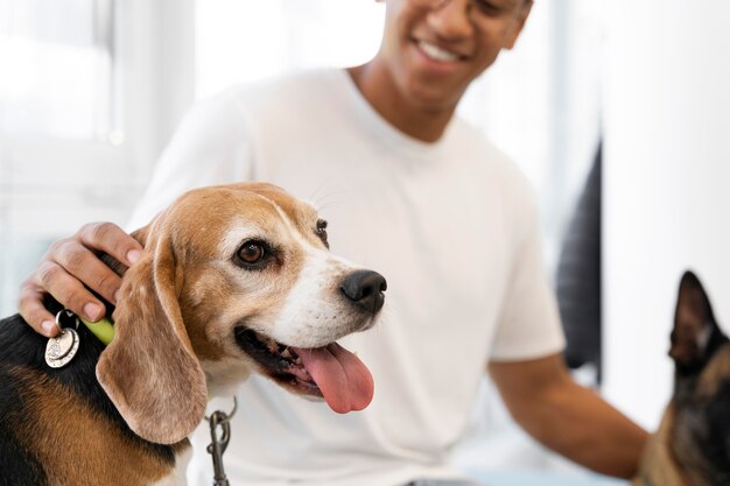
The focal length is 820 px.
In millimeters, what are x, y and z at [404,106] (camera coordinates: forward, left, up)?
(1275, -60, 211)

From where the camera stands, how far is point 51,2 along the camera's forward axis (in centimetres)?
127

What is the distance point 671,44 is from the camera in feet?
8.08

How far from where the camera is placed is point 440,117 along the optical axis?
53.1 inches

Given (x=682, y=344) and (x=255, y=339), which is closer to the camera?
(x=255, y=339)

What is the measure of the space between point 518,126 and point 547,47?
1.69 feet

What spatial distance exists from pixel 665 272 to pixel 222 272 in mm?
2023

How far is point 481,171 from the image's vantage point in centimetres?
148

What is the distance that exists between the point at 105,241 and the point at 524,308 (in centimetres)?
114

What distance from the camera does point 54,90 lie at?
4.33ft

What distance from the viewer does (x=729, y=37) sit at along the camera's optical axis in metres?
2.14

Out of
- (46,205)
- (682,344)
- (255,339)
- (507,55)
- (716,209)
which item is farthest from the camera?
(507,55)

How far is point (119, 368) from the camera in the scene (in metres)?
0.76

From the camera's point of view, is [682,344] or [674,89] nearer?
[682,344]

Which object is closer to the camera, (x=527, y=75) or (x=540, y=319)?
(x=540, y=319)

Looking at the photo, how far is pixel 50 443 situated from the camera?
82cm

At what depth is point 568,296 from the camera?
3.09 meters

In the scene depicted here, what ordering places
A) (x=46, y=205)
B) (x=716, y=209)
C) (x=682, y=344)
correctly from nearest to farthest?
(x=46, y=205)
(x=682, y=344)
(x=716, y=209)

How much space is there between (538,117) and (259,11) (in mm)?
2722

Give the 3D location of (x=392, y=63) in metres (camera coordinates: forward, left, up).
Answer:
(1.34, -0.04, 0.29)

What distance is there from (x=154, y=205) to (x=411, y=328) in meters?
0.41

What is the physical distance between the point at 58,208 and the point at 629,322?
6.94ft

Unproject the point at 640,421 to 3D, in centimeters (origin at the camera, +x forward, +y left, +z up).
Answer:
(274, -92, -59)
